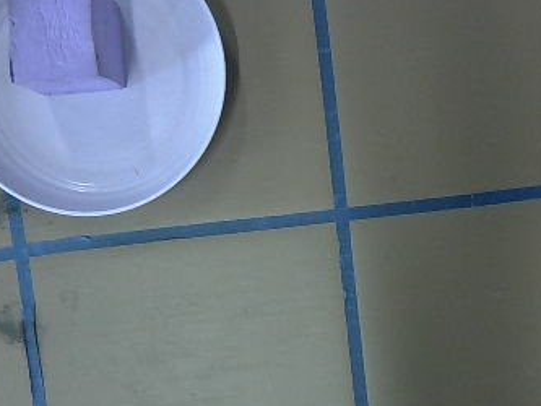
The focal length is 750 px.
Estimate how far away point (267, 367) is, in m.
0.56
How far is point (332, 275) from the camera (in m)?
0.56
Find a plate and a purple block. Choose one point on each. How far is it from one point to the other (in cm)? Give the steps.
Plate: at (86, 153), depth: about 54.8 cm
Purple block: at (65, 26), depth: about 48.3 cm
Offset in the image plane: about 7.6 cm
Depth offset = 54.8 - 48.3 = 6.5 cm
Straight-line distance = sqrt(offset in the image plane^2 + depth offset^2) = sqrt(7.6^2 + 6.5^2) = 10.0 cm
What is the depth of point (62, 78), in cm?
48.6
